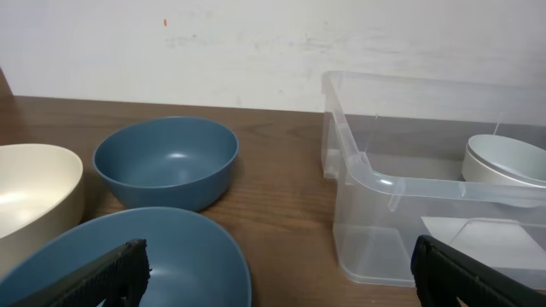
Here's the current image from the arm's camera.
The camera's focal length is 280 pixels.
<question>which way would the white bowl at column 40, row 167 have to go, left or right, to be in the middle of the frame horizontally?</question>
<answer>Right</answer>
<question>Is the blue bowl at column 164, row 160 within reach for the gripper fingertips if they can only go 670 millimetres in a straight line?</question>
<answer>Yes</answer>
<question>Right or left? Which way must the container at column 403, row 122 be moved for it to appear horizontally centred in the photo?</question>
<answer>Left</answer>
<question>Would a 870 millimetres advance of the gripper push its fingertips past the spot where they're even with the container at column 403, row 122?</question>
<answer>Yes</answer>
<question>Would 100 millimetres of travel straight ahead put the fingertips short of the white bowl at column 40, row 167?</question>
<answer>Yes</answer>
